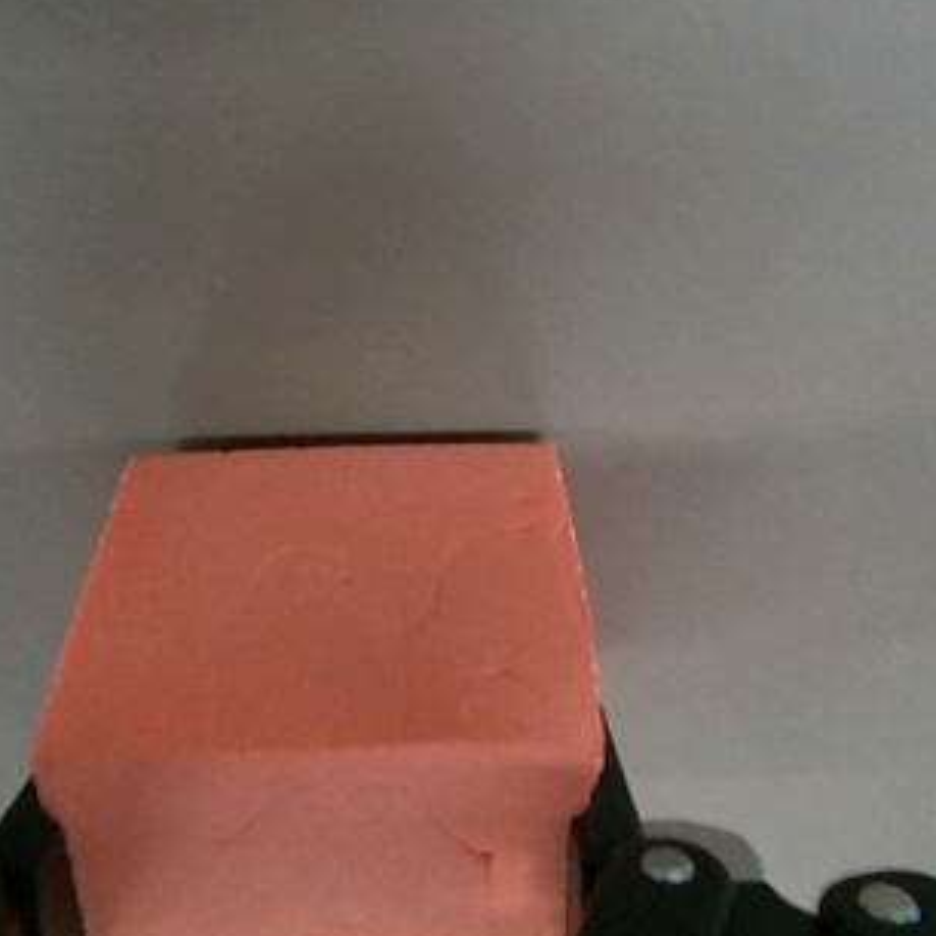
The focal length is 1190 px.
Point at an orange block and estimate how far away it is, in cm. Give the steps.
Position in the image: (322, 747)
Opposite edges: (35, 749), (601, 749)
Span in the image = 601 - 35 = 566 px
Real span ~ 5.8 cm
Distance from the camera = focal length * real span / span in the image = 1190 * 5.8 / 566 = 12.2 cm
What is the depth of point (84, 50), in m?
0.152
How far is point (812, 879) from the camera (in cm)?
20.9
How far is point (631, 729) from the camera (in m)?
0.195
